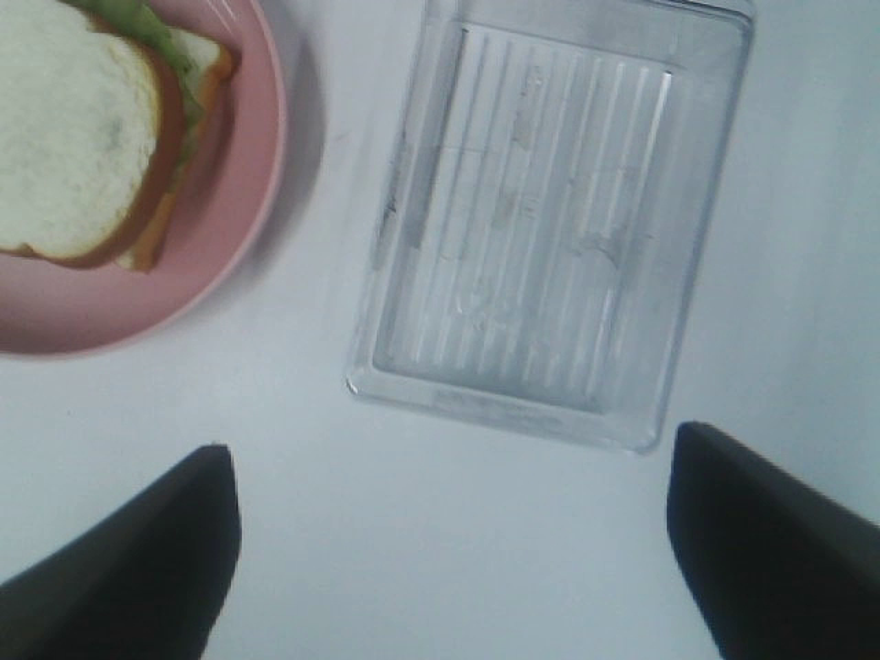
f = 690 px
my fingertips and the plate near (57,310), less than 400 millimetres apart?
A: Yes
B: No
A

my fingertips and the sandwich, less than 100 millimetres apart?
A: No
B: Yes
A

